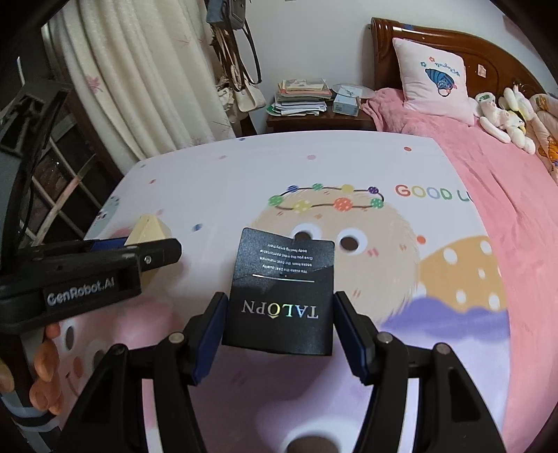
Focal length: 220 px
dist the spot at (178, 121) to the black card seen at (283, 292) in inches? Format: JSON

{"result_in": 25.0}

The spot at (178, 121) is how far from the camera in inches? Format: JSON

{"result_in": 20.4}

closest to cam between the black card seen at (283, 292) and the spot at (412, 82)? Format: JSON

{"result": "black card seen at (283, 292)"}

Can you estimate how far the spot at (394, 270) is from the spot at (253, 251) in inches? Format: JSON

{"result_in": 4.9}

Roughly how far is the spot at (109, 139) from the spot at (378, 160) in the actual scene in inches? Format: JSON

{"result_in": 24.7}

